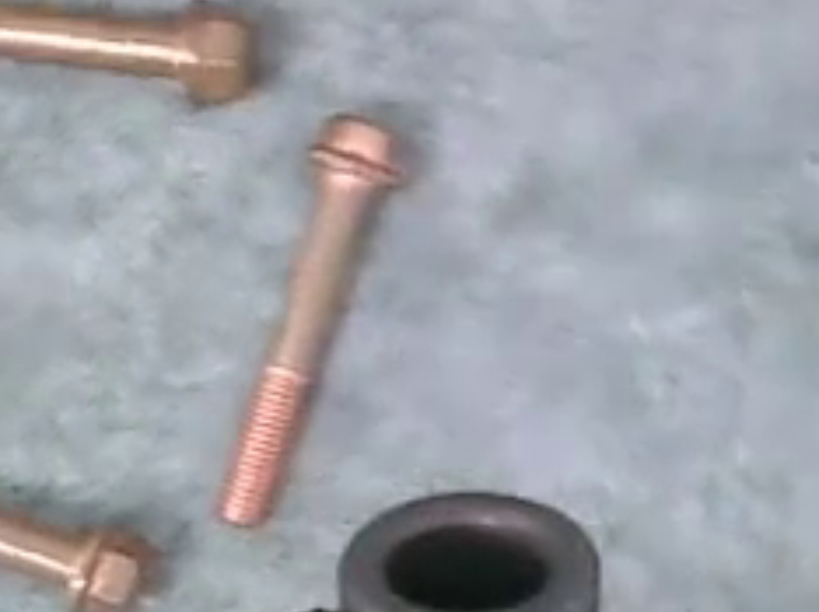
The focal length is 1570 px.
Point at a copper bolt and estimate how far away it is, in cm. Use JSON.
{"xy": [358, 166], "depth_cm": 27.6}
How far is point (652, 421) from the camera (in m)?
0.294
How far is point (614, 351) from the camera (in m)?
0.293
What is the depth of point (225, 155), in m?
0.286
